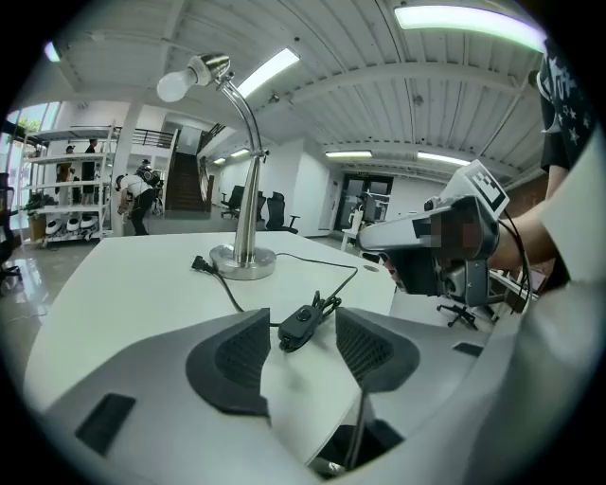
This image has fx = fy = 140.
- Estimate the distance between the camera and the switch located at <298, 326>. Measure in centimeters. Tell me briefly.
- Roughly 13 centimeters.
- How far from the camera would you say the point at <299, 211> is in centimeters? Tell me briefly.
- It's 373 centimeters away.
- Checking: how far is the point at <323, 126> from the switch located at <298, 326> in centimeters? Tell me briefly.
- roughly 367 centimeters
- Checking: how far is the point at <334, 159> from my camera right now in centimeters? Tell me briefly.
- Estimated at 406 centimeters.
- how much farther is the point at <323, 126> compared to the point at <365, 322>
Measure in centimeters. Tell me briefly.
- Approximately 259 centimeters.
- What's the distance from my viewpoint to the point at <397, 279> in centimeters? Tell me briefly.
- Roughly 16 centimeters from the viewpoint.
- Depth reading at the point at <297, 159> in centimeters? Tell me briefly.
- It's 329 centimeters away.
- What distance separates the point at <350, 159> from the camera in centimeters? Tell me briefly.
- Roughly 384 centimeters.
